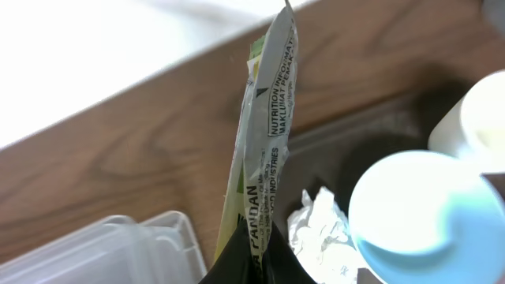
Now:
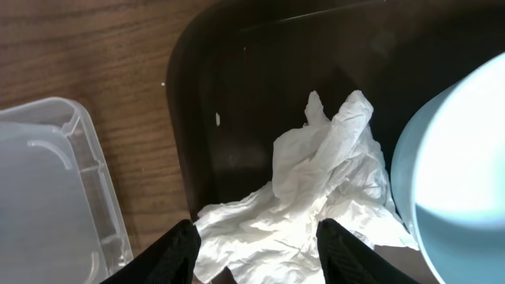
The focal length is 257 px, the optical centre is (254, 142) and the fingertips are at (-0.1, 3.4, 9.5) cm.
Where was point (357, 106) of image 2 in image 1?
[324, 196]
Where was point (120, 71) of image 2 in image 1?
[201, 192]
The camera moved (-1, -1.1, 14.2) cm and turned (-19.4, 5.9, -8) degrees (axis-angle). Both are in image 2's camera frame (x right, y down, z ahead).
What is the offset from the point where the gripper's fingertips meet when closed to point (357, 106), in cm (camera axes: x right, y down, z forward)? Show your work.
Match in image 1: (324, 196)
Lens distortion: small
With the camera's turn undone = (324, 196) rotated by (19.4, -5.9, 8) degrees = (293, 115)
Parallax in x = 293 - 357 = -64 px
Pixels from centre = 293 - 254 = 39 px
Depth = (focal length * move right - pixels from centre * move ahead) / parallax = (257 * (-1) - 39 * 14.2) / (-64) = (-257 - 553.8) / (-64) = -810.8 / (-64) = 12.7 cm
Right of the camera = (x - centre x) * depth / focal length = (357 - 254) * 12.7 / 257 = 5.1 cm
Down from the camera = (y - centre y) * depth / focal length = (106 - 142) * 12.7 / 257 = -1.8 cm
From the fingertips = (right, down, depth) - fingertips = (5.1, -1.8, 12.7) - (-0.1, 3.4, 9.5) = (5.2, -5.2, 3.2) cm
Between the fingers? no
